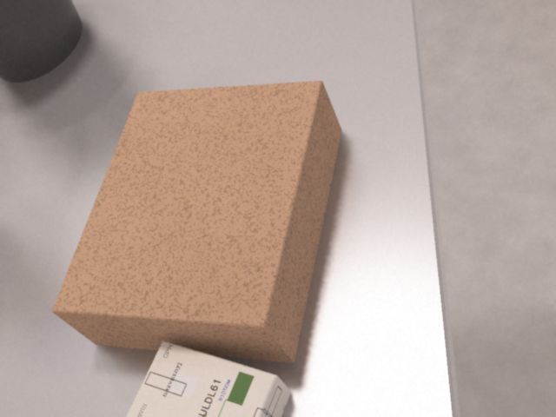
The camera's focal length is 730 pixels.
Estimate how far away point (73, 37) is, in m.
0.652
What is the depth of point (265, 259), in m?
0.401
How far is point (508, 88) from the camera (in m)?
1.548
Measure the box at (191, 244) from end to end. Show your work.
Actual size ≈ 17.2 cm
Edges: (171, 342), (224, 87)
Apparent size = √((224 − 171)² + (342 − 87)²) = 260 px
